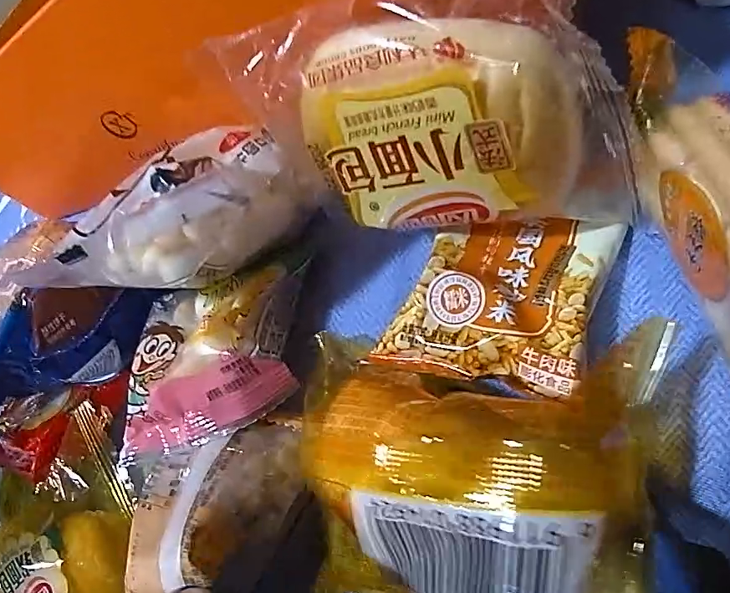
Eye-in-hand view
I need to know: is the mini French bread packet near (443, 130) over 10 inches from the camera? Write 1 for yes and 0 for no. 0
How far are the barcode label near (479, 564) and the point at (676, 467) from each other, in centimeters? Approximately 5.7 centimeters.
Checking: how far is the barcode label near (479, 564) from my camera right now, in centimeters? Close to 8.4 centimeters.
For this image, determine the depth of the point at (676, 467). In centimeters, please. Estimated at 10.1 centimeters.
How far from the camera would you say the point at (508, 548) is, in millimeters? Close to 81 millimeters.
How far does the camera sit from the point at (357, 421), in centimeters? The point at (357, 421) sits about 10.7 centimeters away.
